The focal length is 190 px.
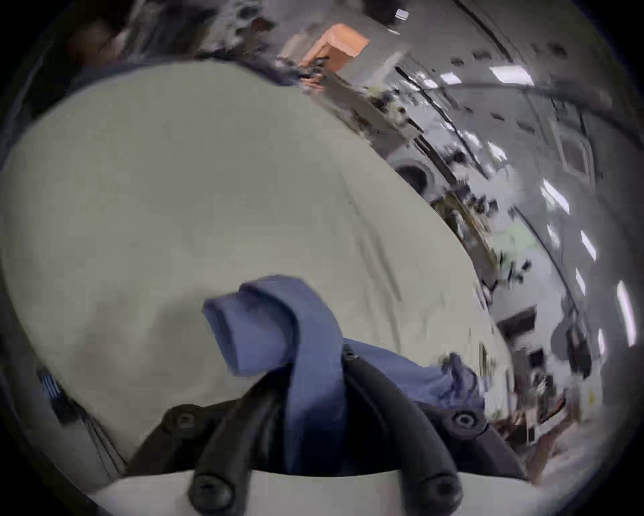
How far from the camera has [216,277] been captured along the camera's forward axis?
0.178 m

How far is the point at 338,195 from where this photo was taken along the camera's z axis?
39.6 cm

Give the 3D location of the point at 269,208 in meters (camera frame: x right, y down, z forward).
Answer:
(-0.076, -0.073, 0.263)

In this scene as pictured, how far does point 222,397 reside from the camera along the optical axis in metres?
0.127

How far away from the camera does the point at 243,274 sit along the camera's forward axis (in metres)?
0.198

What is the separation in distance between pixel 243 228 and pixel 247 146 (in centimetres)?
19.1

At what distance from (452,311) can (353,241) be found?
431 mm

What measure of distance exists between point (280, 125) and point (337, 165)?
18.9cm

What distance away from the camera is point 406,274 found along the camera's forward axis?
16.22 inches

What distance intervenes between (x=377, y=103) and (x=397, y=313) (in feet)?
9.421

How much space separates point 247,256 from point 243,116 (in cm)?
36.6

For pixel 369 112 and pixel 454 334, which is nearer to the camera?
pixel 454 334

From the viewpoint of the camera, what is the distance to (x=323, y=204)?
13.65 inches

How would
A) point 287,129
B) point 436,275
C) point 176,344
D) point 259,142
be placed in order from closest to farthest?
point 176,344
point 259,142
point 287,129
point 436,275

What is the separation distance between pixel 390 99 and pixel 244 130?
109.68 inches

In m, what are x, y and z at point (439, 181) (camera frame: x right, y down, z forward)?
(1.006, -0.658, 1.361)

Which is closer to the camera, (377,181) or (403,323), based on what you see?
(403,323)

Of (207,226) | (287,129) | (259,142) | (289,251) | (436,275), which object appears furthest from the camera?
(436,275)

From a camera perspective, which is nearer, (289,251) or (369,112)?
(289,251)

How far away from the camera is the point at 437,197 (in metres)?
1.475

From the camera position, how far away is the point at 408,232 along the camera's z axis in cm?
54.5

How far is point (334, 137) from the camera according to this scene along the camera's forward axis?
0.614 m

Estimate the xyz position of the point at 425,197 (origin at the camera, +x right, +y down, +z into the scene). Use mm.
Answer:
(935, -552, 1519)
